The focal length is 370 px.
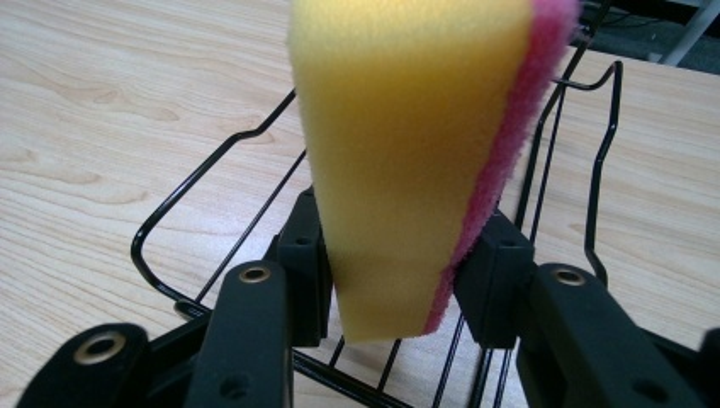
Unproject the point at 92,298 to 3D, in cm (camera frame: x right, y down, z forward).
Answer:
(-12.2, 4.3, 16.7)

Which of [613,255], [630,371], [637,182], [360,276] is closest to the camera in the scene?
[630,371]

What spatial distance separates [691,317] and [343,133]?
199 millimetres

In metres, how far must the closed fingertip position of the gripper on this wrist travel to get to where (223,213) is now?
0.12

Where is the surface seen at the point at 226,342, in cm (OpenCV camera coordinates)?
(-2.0, 2.1, 5.4)

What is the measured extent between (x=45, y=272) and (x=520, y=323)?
0.21 metres

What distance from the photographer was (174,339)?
0.214 feet

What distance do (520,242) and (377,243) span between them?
0.03 m

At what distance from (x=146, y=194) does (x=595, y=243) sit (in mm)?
237

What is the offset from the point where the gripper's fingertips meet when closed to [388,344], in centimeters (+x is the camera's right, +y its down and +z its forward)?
(0.3, 5.3, 4.4)

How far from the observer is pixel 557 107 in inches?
9.45

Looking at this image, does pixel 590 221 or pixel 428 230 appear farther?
pixel 590 221

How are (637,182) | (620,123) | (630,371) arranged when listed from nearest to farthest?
(630,371)
(637,182)
(620,123)

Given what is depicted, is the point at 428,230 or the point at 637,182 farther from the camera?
the point at 637,182

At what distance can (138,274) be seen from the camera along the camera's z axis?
174 mm

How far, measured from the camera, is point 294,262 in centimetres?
7.6

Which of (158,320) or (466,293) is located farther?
(158,320)

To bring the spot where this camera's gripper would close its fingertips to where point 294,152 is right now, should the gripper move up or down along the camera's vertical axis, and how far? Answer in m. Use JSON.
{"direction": "up", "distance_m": 0.037}

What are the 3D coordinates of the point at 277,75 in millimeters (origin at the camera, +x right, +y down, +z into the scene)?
(-58, -91, 263)

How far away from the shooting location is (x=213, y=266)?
17.7 centimetres

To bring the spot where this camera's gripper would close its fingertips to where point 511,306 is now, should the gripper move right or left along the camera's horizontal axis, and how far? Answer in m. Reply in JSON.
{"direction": "right", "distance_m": 0.023}

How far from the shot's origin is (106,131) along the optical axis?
229 mm

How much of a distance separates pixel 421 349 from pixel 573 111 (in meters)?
0.19

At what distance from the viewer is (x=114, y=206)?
0.20 m

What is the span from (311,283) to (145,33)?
31.0cm

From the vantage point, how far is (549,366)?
0.07 metres

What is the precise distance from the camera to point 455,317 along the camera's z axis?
6.42 inches
